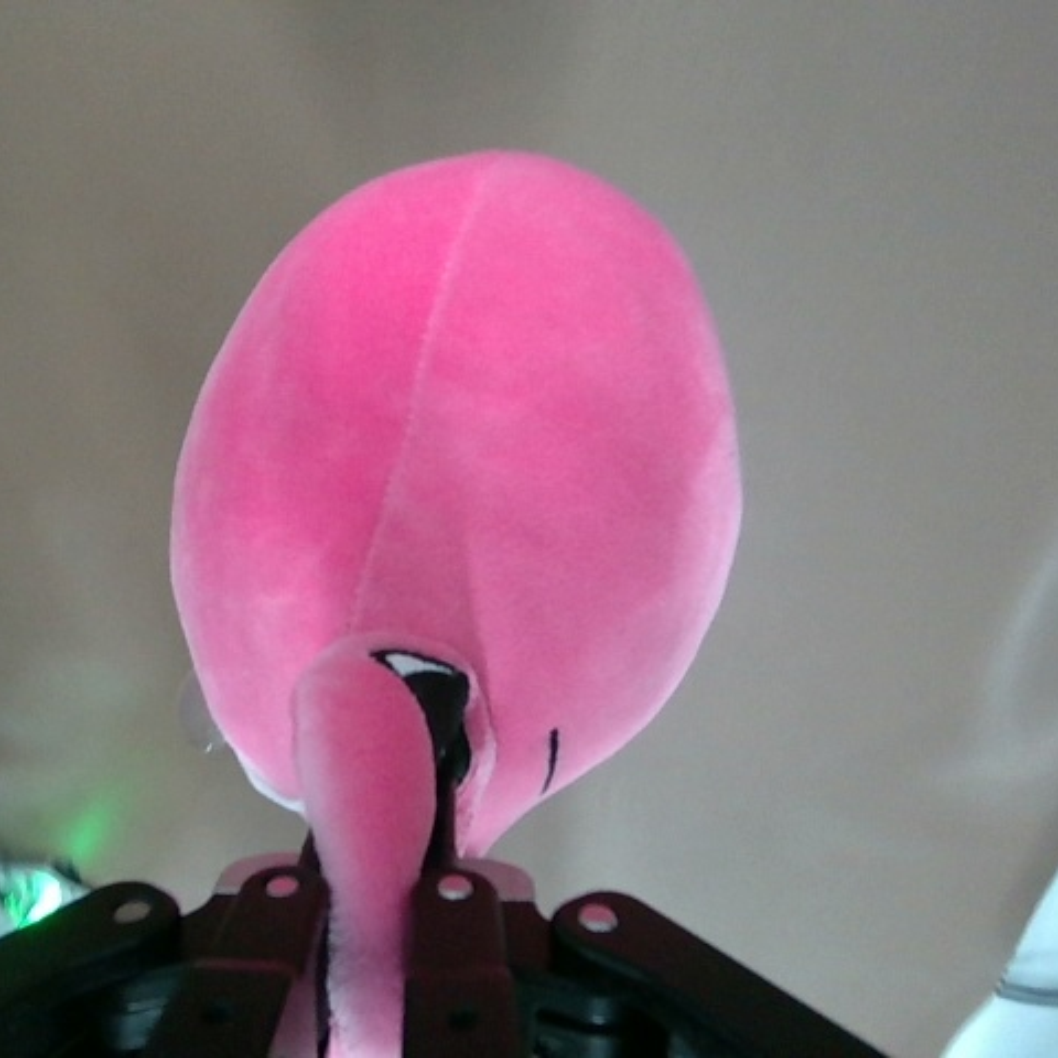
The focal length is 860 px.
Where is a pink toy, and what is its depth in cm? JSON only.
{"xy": [459, 452], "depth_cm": 16.6}
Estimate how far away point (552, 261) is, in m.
0.180
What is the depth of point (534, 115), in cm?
46.2
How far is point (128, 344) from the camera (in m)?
0.579
